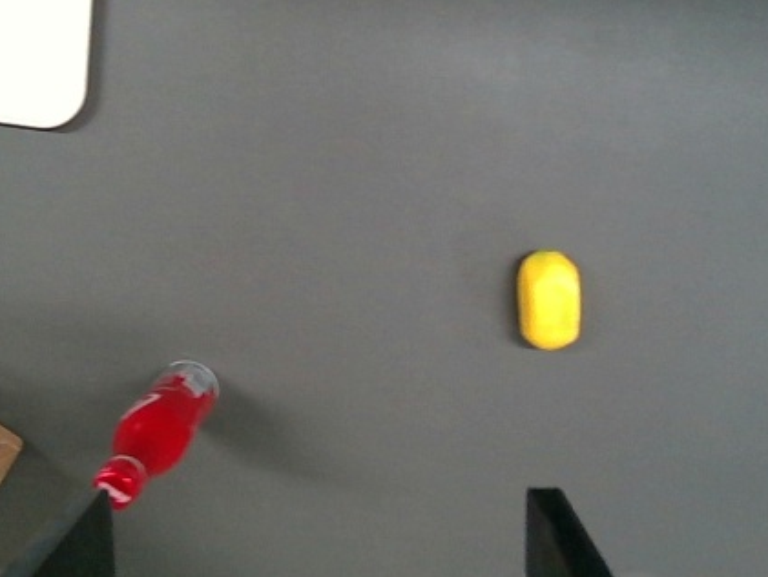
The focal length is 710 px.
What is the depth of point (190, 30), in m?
0.564
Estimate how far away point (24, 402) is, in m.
0.618
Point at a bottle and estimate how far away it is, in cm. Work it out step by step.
Location: (157, 428)
Opposite edges: (129, 411), (181, 455)
Span in the image = √((181 - 129)² + (455 - 411)²) = 68 px
Actual span ≈ 4.8 cm
Depth = focal length · actual span / span in the image = 710 · 4.8 / 68 = 50.1 cm
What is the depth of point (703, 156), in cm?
58.0
